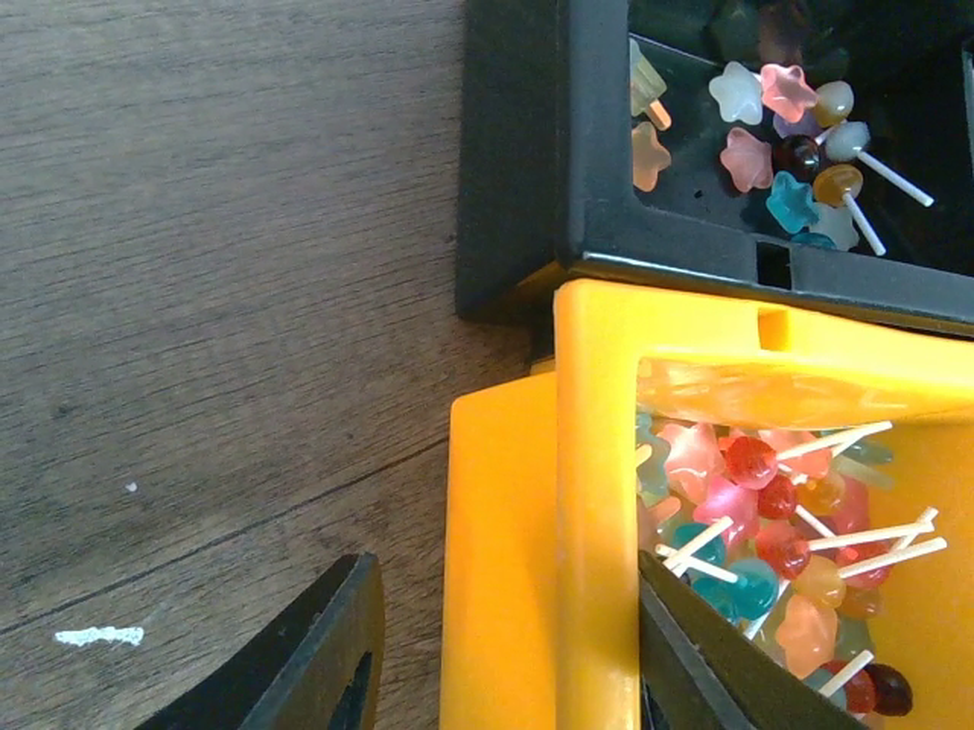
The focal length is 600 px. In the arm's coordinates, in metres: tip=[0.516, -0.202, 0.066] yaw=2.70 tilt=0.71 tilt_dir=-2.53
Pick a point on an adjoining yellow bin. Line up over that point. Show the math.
Adjoining yellow bin: pixel (542, 581)
Going straight down, the gripper lands at: (497, 587)
Gap right in the picture: about 0.008 m
Gap up in the picture: about 0.000 m
Picture right, in the arm's axes = (cos(yaw), sin(yaw)) = (cos(2.70), sin(2.70)) = (-0.904, 0.427)
Picture up, in the arm's axes = (-sin(yaw), cos(yaw)) = (-0.427, -0.904)
Move = gap right * picture right + gap up * picture up = 0.008 * (-0.904, 0.427) + 0.000 * (-0.427, -0.904) = (-0.007, 0.003) m
Target = tip + move = (0.516, -0.202) + (-0.007, 0.003) = (0.509, -0.199) m
Distance to move = sqrt((-0.007)^2 + 0.003^2) = 0.008 m
Lined up before the move (within 0.02 m)? 0.008 < 0.02, so yes
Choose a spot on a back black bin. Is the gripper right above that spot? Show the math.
Back black bin: pixel (553, 212)
Going straight down, the gripper lands at: (497, 587)
Gap right in the picture: about 0.010 m
Gap up in the picture: about 0.063 m
Picture right, in the arm's axes = (cos(yaw), sin(yaw)) = (cos(2.70), sin(2.70)) = (-0.904, 0.427)
Picture up, in the arm's axes = (-sin(yaw), cos(yaw)) = (-0.427, -0.904)
Move = gap right * picture right + gap up * picture up = 0.010 * (-0.904, 0.427) + 0.063 * (-0.427, -0.904) = (-0.036, -0.053) m
Target = tip + move = (0.516, -0.202) + (-0.036, -0.053) = (0.480, -0.255) m
Distance to move = sqrt((-0.036)^2 + (-0.053)^2) = 0.064 m
Lined up (within 0.02 m)? 0.064 >= 0.02, so no
